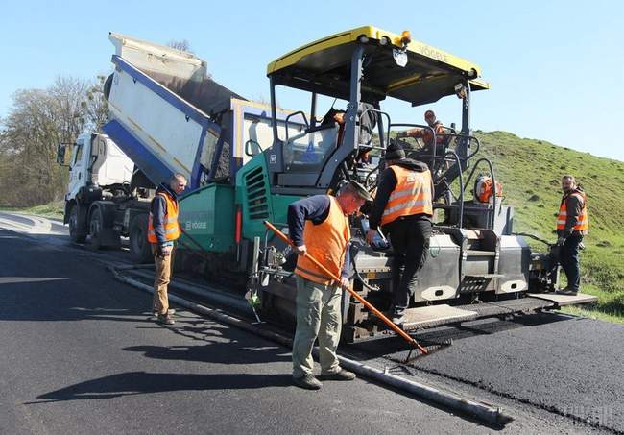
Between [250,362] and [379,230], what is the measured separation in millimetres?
1710

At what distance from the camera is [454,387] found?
3.71 meters

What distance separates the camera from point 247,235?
640 centimetres

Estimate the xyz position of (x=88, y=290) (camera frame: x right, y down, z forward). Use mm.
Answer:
(-3039, 993, 6707)

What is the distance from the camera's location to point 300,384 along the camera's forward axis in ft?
11.8

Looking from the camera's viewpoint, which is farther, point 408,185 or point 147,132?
point 147,132

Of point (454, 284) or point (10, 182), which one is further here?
point (10, 182)

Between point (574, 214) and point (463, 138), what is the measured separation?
2117 millimetres

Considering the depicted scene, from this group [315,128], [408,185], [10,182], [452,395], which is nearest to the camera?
[452,395]

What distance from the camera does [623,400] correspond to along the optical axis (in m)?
3.58

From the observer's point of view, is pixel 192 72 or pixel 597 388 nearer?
pixel 597 388

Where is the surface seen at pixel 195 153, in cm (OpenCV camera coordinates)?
(-181, -100, 766)

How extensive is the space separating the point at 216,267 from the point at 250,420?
4.56 m

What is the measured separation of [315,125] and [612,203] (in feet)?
73.6

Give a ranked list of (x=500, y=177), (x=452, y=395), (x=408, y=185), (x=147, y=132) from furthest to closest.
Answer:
(x=500, y=177)
(x=147, y=132)
(x=408, y=185)
(x=452, y=395)

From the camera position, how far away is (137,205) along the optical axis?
10.1 m

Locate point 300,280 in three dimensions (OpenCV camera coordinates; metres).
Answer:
(-0.09, 0.48, 3.72)

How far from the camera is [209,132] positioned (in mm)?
7383

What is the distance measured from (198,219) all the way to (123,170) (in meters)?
6.03

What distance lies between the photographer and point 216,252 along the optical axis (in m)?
6.89

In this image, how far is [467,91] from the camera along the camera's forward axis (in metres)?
5.70

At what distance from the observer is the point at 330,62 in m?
5.34

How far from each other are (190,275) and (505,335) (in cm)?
512
